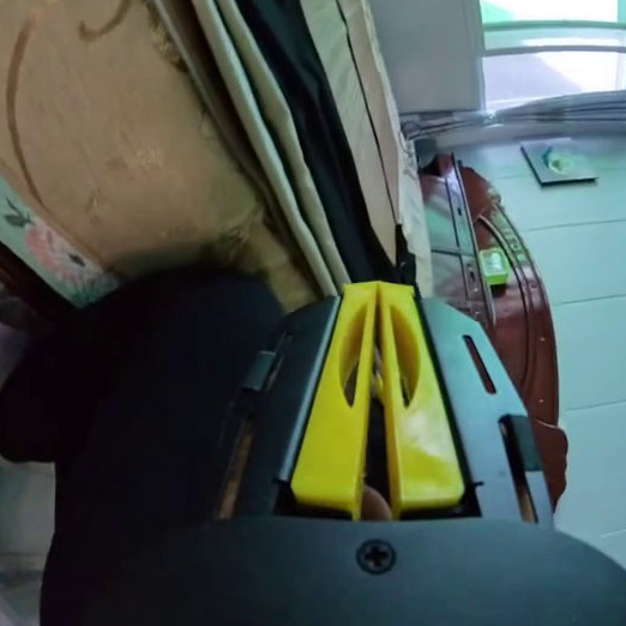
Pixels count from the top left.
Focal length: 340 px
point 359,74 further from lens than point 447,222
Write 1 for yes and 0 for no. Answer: 0
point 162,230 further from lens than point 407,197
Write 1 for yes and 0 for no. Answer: 0
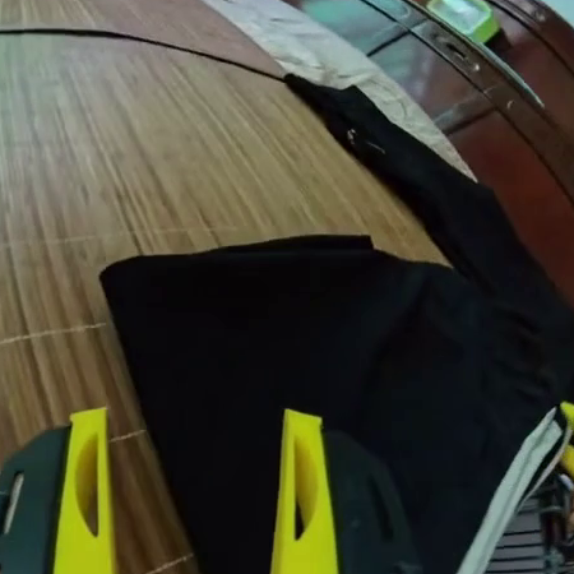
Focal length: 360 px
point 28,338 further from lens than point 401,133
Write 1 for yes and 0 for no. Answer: 0
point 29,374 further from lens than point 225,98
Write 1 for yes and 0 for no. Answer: 0
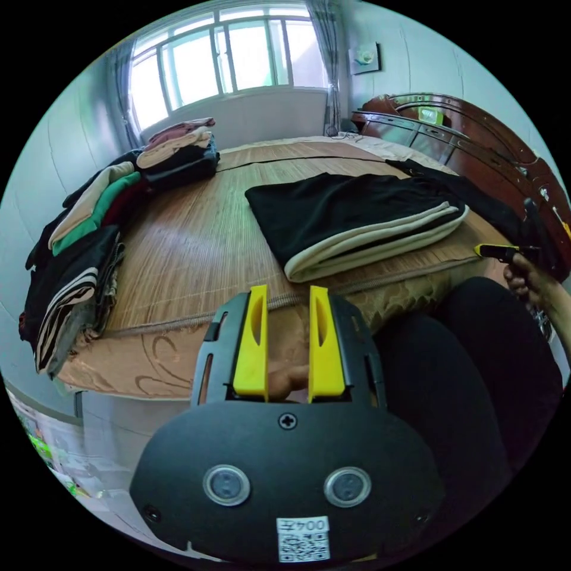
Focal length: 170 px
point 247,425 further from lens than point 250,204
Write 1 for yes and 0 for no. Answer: 0
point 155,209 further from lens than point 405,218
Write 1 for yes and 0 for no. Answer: 1
